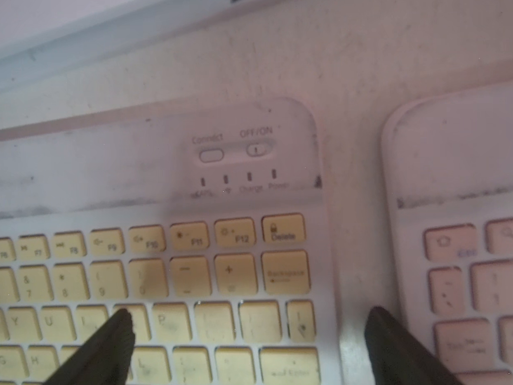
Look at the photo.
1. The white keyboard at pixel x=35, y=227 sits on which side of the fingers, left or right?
left
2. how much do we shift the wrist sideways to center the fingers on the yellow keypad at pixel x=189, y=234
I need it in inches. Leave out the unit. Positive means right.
-0.9
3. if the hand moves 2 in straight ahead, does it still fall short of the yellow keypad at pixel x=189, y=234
nope
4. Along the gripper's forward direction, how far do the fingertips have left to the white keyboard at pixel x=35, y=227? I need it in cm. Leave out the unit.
2.8
